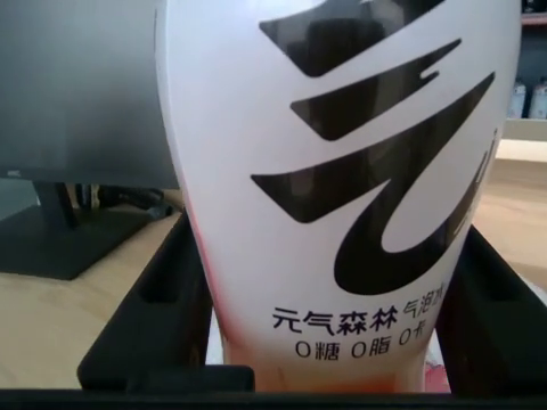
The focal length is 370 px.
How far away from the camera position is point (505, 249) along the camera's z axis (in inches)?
17.88

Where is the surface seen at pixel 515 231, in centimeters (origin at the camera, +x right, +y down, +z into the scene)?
(29.6, 3.3, 44.3)

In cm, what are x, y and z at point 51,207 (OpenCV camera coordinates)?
(-32.0, 0.4, 55.8)

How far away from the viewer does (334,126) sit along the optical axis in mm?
53

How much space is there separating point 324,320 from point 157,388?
0.102 ft

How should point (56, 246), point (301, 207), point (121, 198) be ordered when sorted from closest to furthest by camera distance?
1. point (301, 207)
2. point (56, 246)
3. point (121, 198)

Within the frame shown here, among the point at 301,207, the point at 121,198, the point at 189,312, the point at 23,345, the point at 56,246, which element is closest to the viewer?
the point at 301,207

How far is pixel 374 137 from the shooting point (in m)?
0.054

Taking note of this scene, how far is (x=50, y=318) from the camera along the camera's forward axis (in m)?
0.405

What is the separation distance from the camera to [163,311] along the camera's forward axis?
0.258 ft

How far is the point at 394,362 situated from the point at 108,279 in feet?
1.484

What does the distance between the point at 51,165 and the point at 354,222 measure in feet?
1.742

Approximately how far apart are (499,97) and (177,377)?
0.070 m

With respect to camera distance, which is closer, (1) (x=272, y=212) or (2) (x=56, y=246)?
(1) (x=272, y=212)

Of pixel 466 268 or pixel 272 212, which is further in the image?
pixel 466 268

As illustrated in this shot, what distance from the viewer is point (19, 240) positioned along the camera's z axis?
1.817 feet

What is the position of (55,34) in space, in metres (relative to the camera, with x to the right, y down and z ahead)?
(-0.263, -0.207, 0.464)

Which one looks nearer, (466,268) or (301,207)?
(301,207)

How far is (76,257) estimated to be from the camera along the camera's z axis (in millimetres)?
500

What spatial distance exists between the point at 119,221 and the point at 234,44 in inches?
23.43

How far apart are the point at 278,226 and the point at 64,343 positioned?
388mm

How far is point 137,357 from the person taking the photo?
69mm

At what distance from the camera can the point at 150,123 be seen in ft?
1.467
